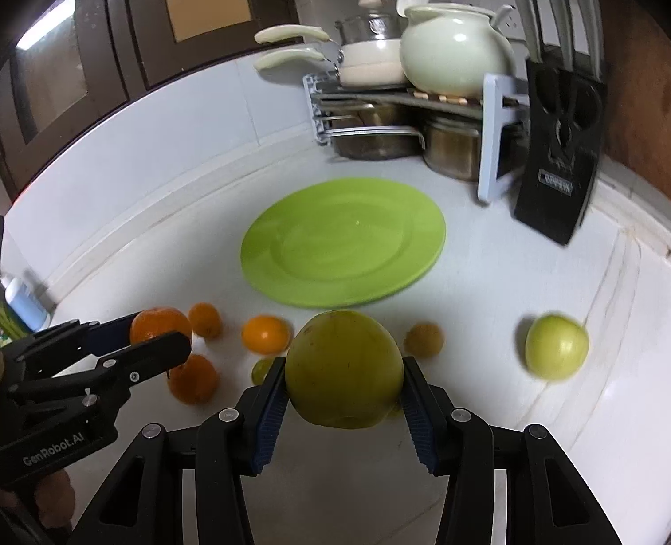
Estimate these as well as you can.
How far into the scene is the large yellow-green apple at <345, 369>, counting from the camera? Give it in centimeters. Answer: 8.9 cm
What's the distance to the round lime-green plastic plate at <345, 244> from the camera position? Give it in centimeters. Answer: 28.8 cm
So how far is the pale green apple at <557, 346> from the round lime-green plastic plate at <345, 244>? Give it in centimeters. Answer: 22.1 cm
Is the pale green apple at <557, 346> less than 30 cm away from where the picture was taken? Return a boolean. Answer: true
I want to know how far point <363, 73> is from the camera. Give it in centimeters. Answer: 35.8 cm
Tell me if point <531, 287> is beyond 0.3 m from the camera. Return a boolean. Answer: false
